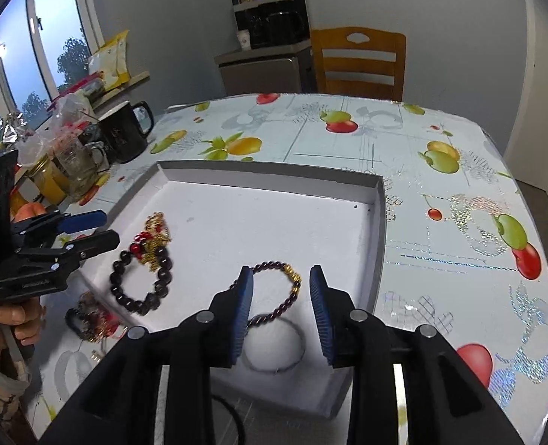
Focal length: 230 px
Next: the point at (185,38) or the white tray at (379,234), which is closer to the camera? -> the white tray at (379,234)
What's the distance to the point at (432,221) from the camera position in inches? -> approximately 7.5 inches
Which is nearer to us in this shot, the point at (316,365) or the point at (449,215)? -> the point at (316,365)
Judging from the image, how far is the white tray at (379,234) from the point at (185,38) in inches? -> approximately 59.0 inches
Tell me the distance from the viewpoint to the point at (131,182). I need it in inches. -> approximately 13.7 inches
